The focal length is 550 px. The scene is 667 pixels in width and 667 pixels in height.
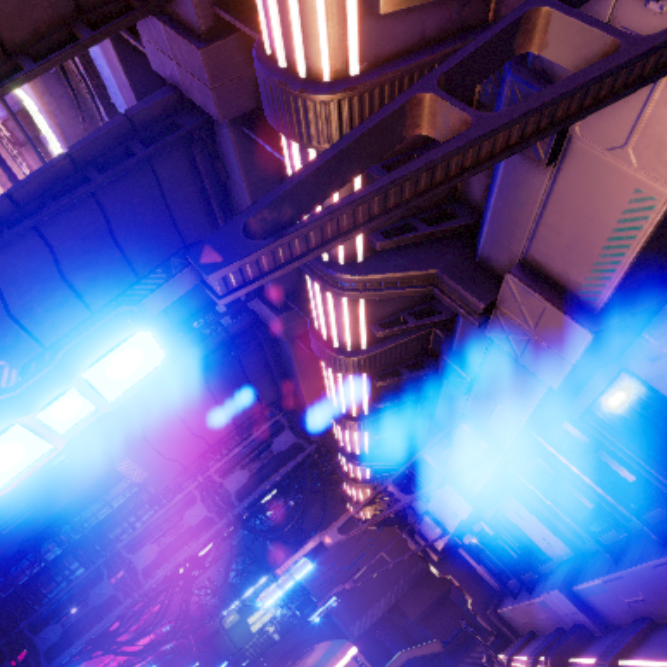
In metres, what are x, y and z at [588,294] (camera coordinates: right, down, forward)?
(1.68, -0.22, 3.98)

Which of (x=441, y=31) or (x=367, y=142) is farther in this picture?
(x=441, y=31)

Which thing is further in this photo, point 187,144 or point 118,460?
point 118,460

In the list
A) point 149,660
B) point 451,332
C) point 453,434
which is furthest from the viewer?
point 149,660

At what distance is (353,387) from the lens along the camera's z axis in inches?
270

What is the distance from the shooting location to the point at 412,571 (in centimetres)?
2669

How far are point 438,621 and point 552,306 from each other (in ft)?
87.3

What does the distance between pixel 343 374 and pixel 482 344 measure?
1827mm

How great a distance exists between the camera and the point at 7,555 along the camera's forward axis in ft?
67.1

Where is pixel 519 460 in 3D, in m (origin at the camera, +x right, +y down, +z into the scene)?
(2.29, 1.63, 7.02)

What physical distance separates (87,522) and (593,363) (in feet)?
74.5

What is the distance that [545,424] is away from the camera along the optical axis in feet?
19.8

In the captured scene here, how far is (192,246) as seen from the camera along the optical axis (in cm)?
184

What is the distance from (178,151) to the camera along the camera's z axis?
758 centimetres

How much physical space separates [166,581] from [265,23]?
23.1 metres

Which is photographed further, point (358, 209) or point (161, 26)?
point (161, 26)

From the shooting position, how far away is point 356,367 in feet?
20.4

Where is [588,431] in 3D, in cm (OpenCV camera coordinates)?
(261, 106, 595)

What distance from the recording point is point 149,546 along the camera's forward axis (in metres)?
21.9

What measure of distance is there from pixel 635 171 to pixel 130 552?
2399 centimetres

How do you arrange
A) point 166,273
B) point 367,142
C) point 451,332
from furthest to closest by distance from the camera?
point 451,332
point 367,142
point 166,273

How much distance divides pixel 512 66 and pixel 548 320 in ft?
5.67

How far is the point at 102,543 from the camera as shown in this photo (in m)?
22.4
